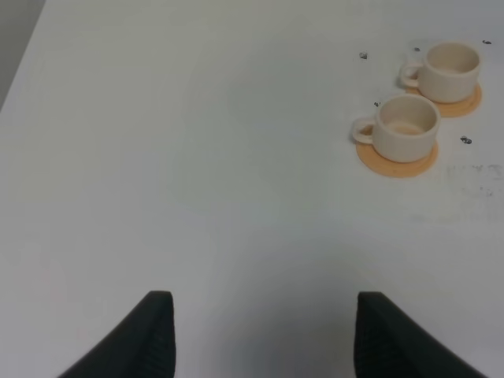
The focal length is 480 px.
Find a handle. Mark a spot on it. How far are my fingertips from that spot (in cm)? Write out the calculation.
Where the fingertips would meet: at (269, 307), depth ≈ 12.4 cm
Handle: at (361, 124), depth ≈ 41.2 cm
Ahead = object depth − fingertip depth = 41.2 − 12.4 = 28.8 cm
Right of the fingertips ≈ 8.7 cm
Down from the fingertips ≈ -8.8 cm
Distance = √(ahead² + right² + down²) = √(28.8² + 8.7² + (-8.8)²) = 31.3 cm
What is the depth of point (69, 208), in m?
0.409
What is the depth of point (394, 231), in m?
0.375
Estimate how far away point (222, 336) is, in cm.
33.4
